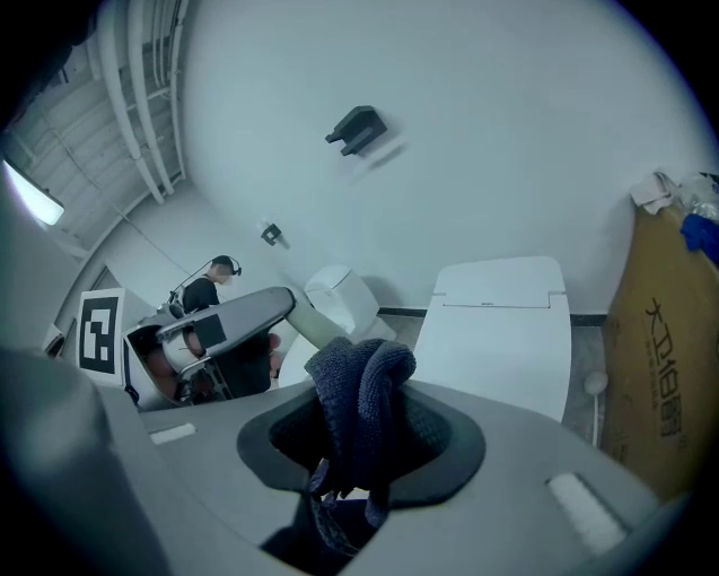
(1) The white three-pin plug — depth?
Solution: not in the image
